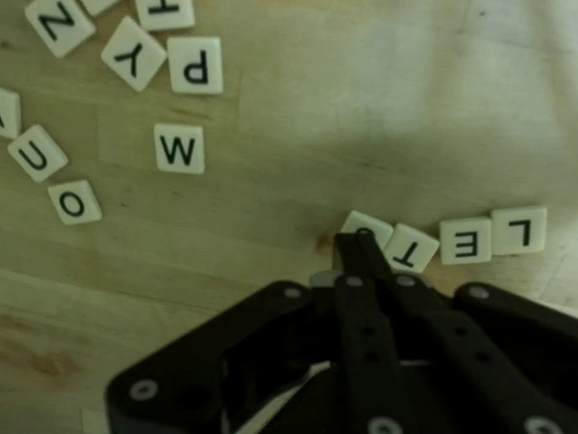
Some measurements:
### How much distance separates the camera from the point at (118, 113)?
About 17.0 cm.

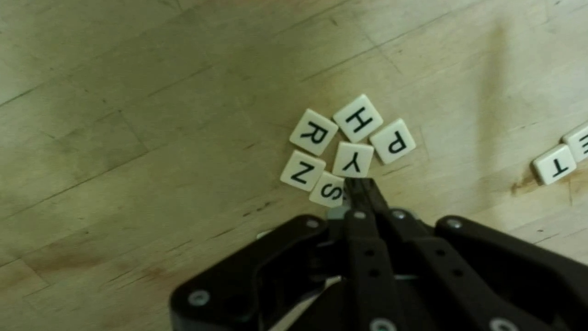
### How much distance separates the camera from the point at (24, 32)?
About 14.0 cm.

